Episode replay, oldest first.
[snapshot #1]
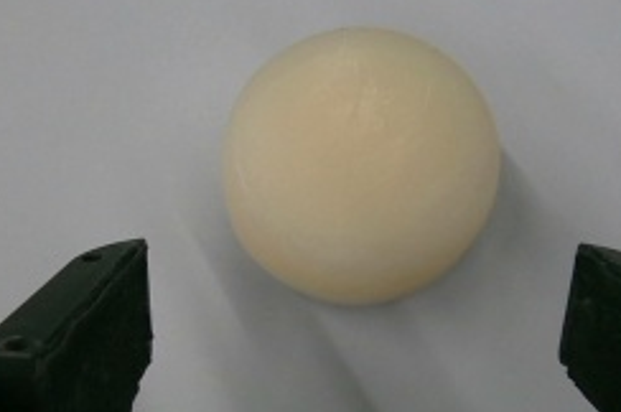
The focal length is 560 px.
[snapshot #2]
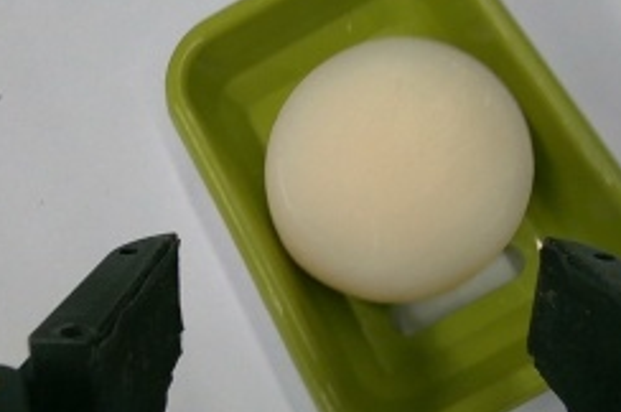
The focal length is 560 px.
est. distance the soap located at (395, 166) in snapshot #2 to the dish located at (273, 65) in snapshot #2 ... 2.5 inches.
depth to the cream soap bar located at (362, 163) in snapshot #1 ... 4.8 inches.
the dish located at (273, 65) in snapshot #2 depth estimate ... 6.7 inches.
